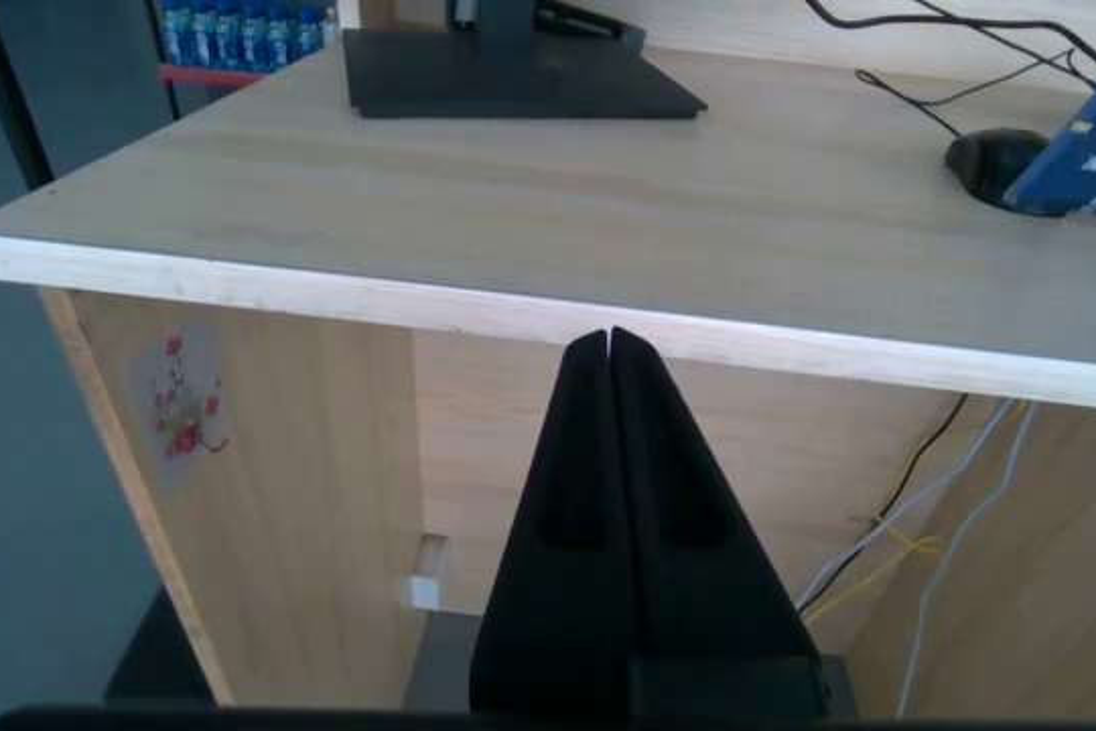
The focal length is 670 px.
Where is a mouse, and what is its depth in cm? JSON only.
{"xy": [993, 153], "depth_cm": 35.0}
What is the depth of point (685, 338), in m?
0.24
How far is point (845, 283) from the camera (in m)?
0.26
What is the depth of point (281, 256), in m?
0.23
